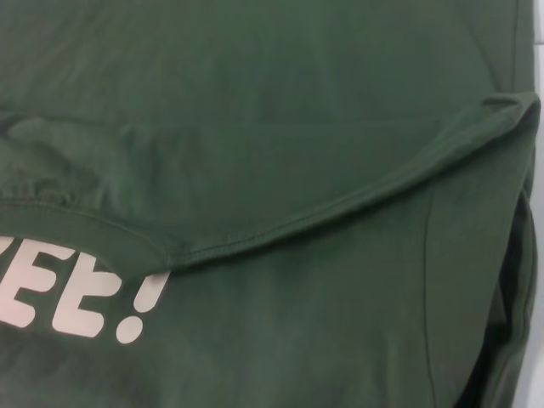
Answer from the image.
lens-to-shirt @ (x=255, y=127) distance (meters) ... 0.287
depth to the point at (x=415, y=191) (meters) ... 0.237
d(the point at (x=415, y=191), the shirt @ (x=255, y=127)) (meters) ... 0.098
